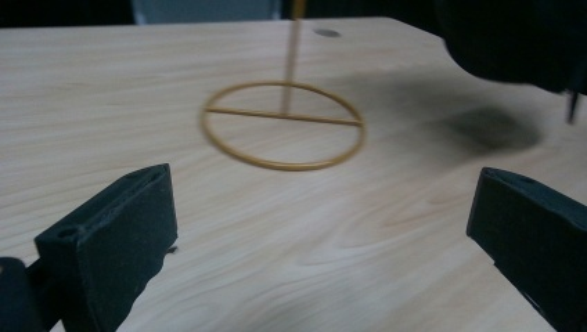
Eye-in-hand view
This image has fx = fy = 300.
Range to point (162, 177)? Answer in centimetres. 8.2 cm
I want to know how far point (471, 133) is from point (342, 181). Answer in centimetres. 18.2 cm
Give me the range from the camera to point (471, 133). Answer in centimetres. 32.3 cm
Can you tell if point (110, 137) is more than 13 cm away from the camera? Yep
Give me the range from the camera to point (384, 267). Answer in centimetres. 18.0 cm
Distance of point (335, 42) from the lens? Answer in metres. 0.518 m
